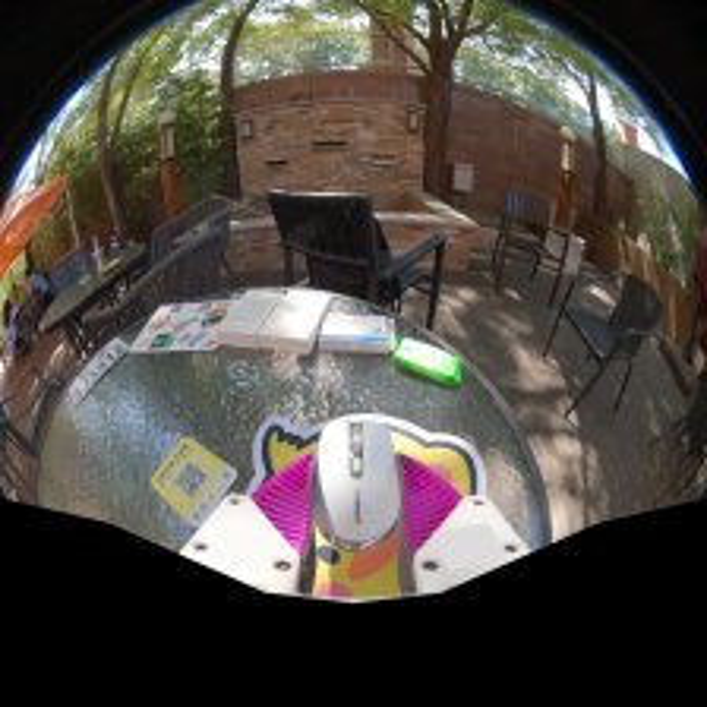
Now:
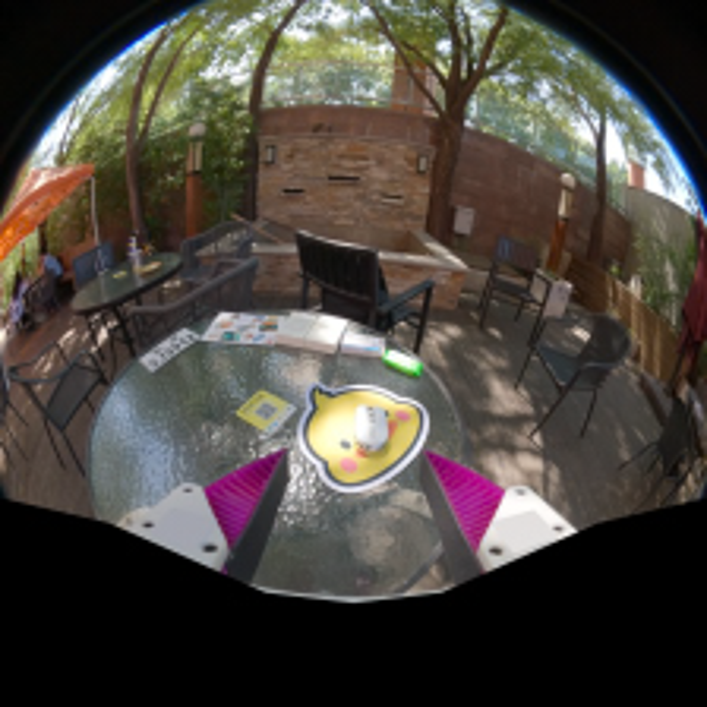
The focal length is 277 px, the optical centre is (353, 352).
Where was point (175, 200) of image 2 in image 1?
[155, 192]
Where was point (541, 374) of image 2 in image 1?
[571, 340]
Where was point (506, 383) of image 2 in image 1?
[533, 352]
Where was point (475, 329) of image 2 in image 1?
[490, 292]
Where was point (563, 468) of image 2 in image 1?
[601, 450]
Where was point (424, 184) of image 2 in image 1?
[417, 142]
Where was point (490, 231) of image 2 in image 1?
[492, 188]
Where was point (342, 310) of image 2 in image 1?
[333, 282]
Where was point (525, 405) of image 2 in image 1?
[556, 377]
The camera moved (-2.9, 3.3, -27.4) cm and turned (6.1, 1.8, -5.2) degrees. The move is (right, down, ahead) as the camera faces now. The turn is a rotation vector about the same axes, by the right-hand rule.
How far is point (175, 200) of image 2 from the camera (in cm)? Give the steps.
Match in image 1: (155, 192)
Lens distortion: too large to triangulate
Estimated depth ≈ 328.9 cm
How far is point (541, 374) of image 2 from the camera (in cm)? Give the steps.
Match in image 1: (571, 340)
Lens distortion: too large to triangulate
Estimated depth ≈ 190.3 cm
